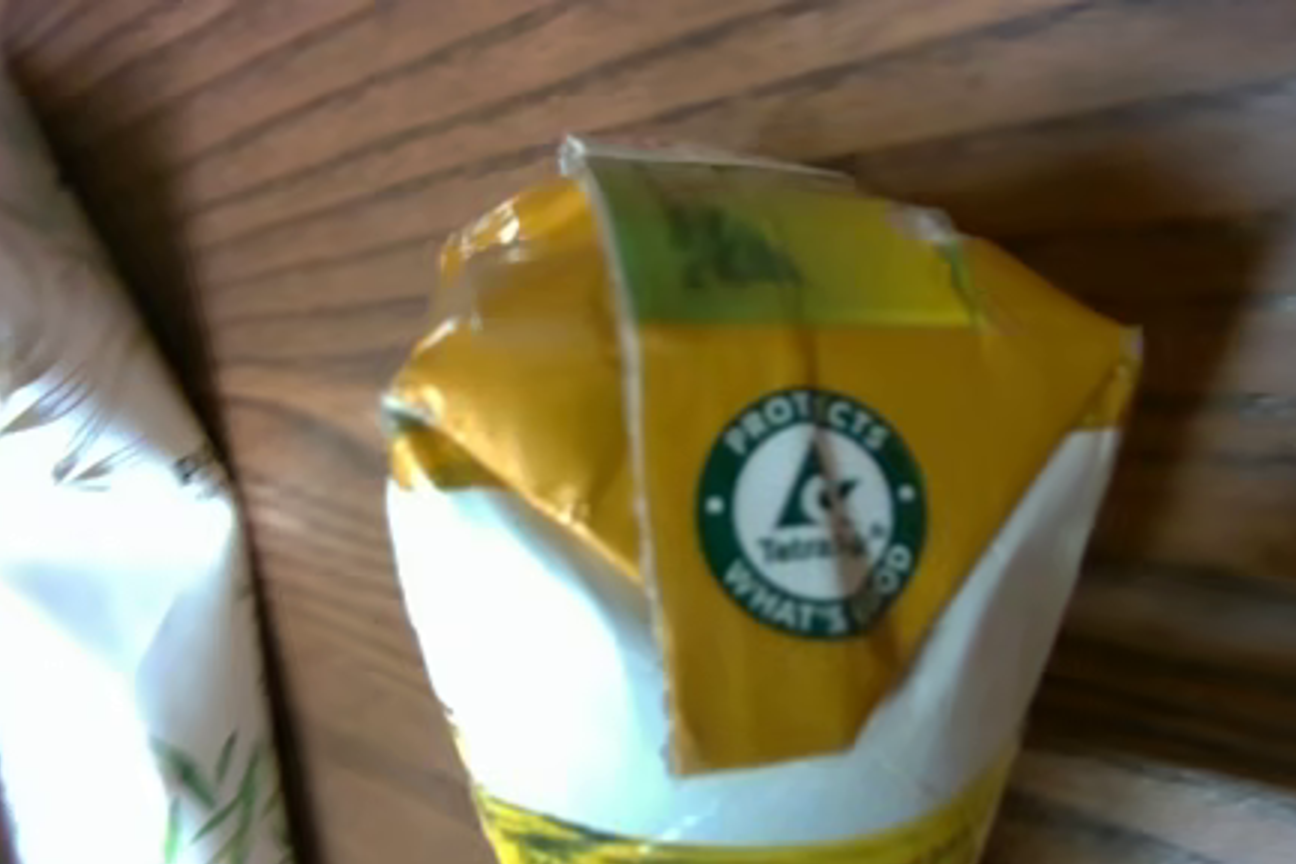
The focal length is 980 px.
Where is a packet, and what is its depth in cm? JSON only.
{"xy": [754, 406], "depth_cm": 5.3}
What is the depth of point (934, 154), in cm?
8.6
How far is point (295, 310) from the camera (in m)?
0.15
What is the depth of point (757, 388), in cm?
5.3
